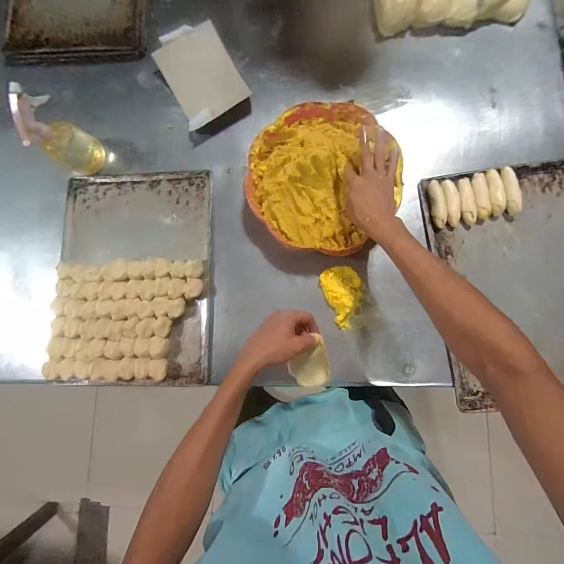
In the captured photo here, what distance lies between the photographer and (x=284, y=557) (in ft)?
0.944

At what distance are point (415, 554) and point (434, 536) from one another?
2.2 cm

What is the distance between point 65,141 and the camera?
58.4 centimetres

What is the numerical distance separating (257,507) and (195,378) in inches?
10.35

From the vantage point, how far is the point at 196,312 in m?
0.602

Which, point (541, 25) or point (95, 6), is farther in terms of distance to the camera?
point (95, 6)

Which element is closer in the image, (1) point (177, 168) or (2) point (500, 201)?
(2) point (500, 201)

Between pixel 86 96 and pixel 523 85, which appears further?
pixel 86 96

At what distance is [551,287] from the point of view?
21.68 inches

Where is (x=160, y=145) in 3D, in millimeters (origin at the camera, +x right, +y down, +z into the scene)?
(-274, -309, 660)

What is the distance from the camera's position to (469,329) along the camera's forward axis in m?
0.338

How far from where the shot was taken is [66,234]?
24.97 inches

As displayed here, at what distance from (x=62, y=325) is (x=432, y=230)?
0.764 metres

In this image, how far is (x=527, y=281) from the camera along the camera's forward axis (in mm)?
561

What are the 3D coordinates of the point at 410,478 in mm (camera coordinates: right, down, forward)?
(123, 188, 279)

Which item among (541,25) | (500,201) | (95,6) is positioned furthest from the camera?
(95,6)

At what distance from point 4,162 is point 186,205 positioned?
0.413 metres

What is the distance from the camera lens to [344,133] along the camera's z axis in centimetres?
58.3

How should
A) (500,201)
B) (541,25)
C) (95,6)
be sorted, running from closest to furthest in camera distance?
(500,201) → (541,25) → (95,6)

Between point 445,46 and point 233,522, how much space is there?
3.102ft

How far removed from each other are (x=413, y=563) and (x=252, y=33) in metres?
0.892

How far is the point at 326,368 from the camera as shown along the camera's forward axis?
1.616 ft

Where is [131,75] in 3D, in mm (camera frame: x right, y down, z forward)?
(-347, -477, 674)
